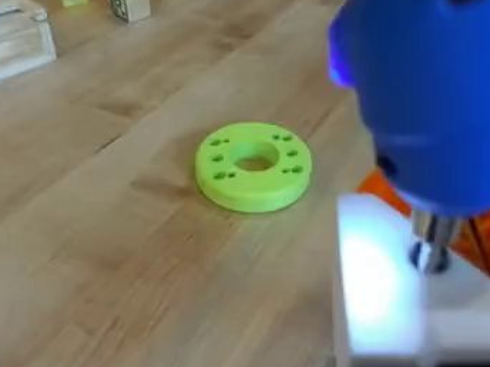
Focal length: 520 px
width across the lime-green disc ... 85 millimeters
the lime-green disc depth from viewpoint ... 413 millimeters
